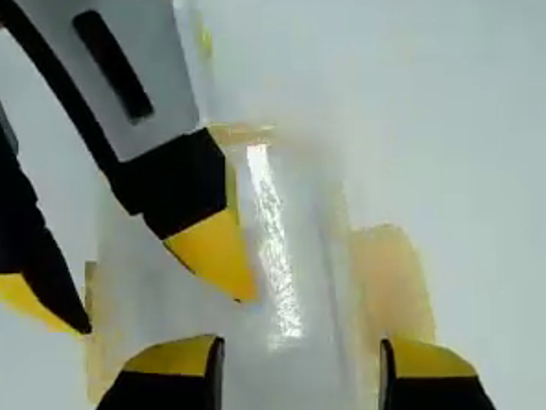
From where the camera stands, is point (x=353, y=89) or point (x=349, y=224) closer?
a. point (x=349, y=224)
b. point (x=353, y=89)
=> a.
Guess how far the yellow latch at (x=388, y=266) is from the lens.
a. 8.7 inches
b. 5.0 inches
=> a.
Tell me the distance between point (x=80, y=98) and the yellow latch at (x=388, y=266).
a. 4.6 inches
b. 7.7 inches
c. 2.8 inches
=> b.
